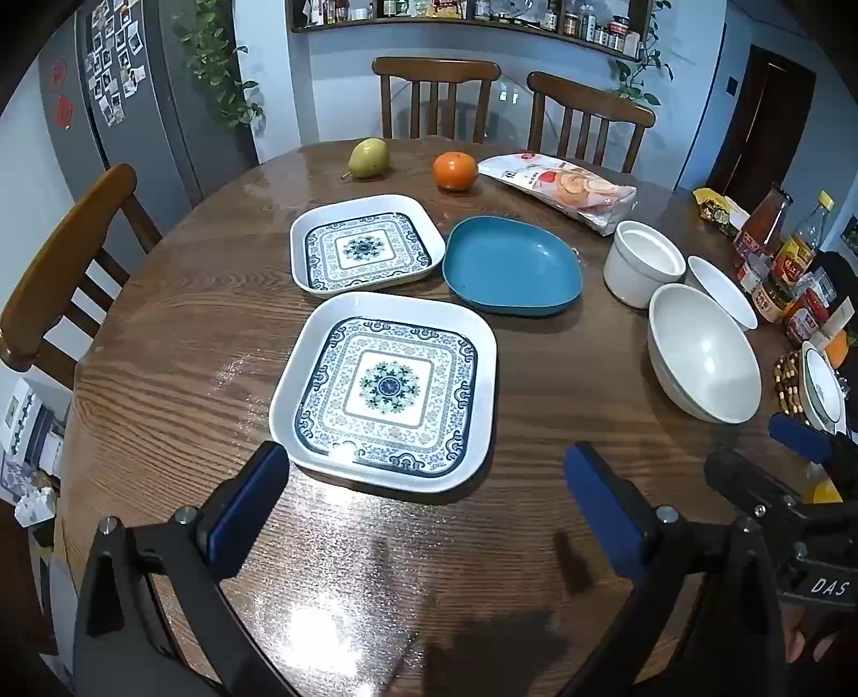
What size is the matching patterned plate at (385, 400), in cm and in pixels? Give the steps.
Physical span ~ 15.0 cm
Edge pixels: (282, 375), (493, 406)
Span in pixels = sqrt((493 - 282)**2 + (406 - 375)**2) = 213 px
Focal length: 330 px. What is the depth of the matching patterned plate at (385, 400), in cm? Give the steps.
Distance = focal length * physical span / span in pixels = 330 * 15.0 / 213 = 23.2 cm
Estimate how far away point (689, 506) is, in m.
0.180
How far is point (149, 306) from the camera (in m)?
0.281
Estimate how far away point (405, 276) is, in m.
0.277
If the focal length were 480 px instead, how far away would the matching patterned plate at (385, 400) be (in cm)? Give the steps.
Distance = focal length * physical span / span in pixels = 480 * 15.0 / 213 = 33.8 cm
